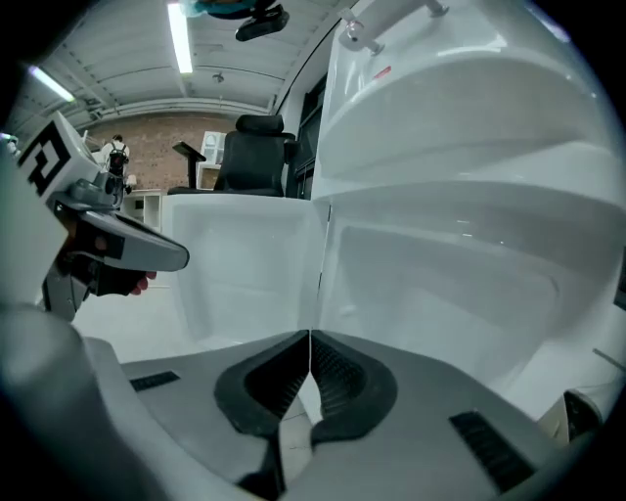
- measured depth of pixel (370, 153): 8.9 cm
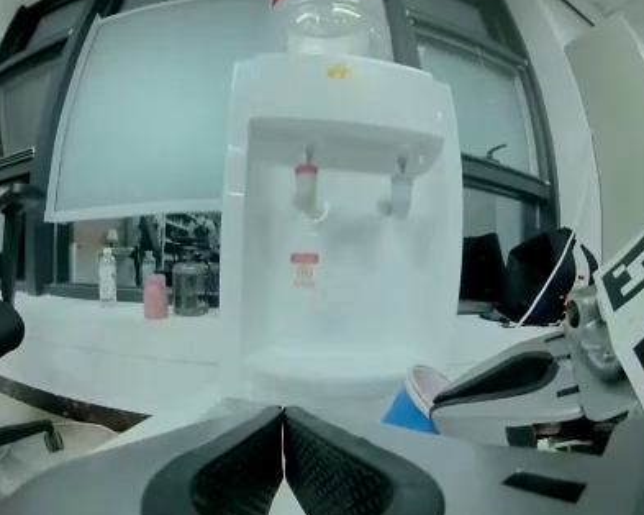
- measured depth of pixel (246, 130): 26.7 cm
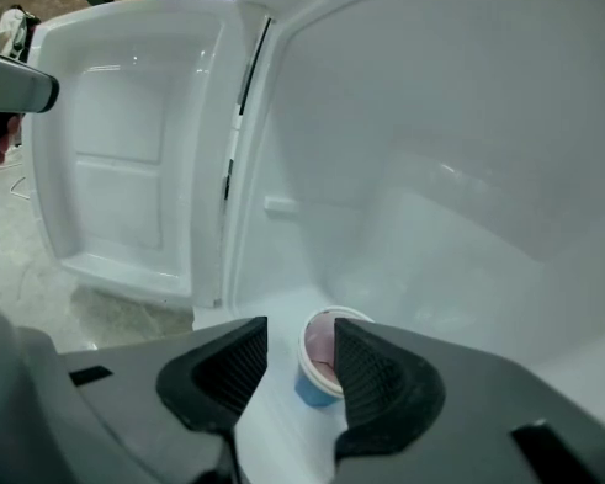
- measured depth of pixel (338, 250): 24.4 cm
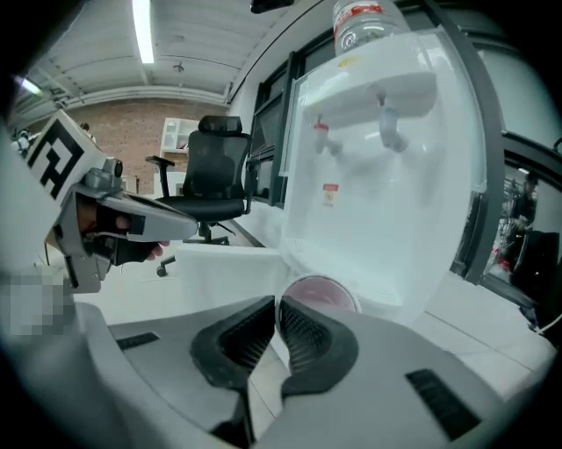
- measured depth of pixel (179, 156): 210.4 cm
